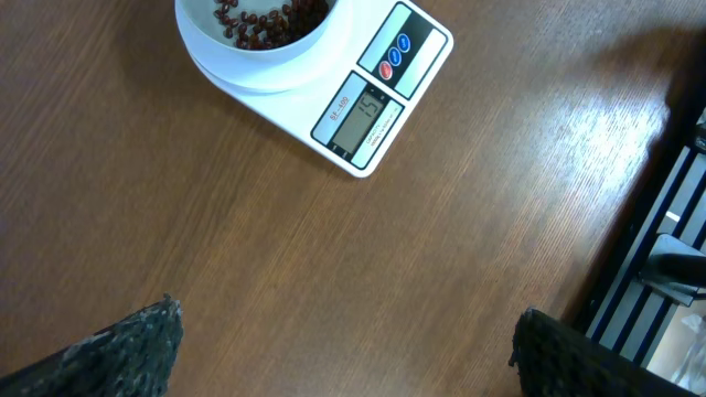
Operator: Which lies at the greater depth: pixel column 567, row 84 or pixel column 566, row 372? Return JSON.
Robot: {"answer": "pixel column 567, row 84"}
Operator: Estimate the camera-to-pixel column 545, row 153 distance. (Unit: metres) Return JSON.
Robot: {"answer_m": 0.328}
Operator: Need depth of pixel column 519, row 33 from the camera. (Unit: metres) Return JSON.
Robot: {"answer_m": 0.332}
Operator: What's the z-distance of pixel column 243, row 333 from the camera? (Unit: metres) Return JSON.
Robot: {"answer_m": 0.315}
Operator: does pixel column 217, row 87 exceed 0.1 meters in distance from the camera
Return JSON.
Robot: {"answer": true}
